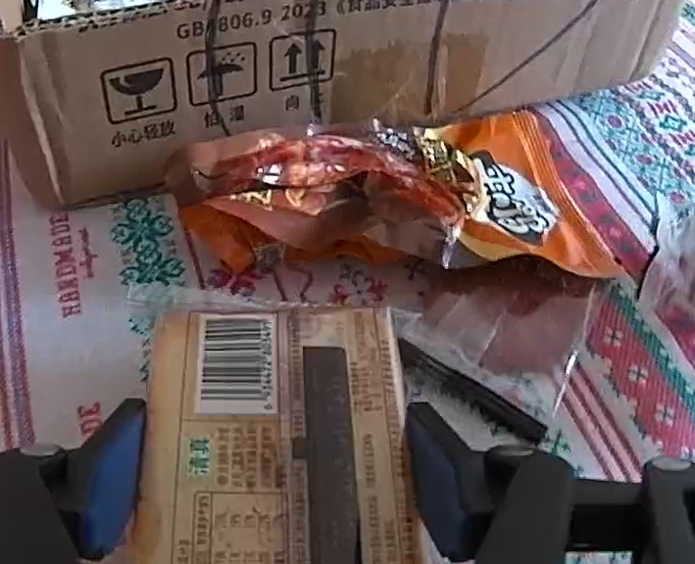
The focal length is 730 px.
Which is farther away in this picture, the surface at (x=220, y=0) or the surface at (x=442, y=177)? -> The more distant is the surface at (x=442, y=177).
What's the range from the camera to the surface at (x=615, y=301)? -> Maybe 219 millimeters.
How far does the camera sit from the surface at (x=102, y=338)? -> About 195 millimeters from the camera.
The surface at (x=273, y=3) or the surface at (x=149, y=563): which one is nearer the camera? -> The surface at (x=149, y=563) is the nearer one.
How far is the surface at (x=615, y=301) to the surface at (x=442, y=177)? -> My estimate is 67 millimeters.
